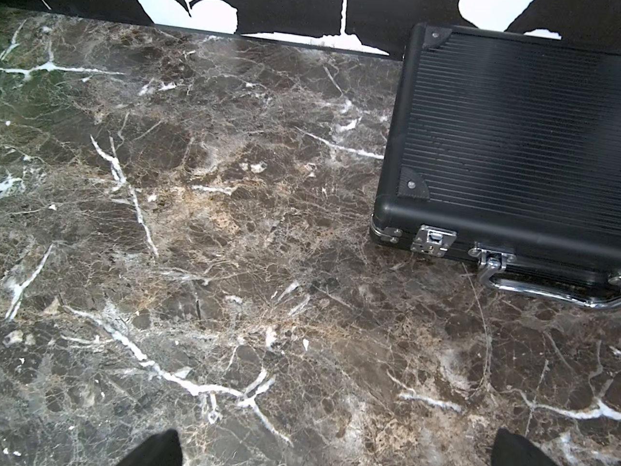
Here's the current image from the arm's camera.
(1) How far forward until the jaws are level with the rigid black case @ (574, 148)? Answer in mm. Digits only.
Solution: 207
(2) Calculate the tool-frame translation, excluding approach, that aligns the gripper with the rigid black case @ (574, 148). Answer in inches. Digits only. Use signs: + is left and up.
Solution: (-7.6, 1.8)
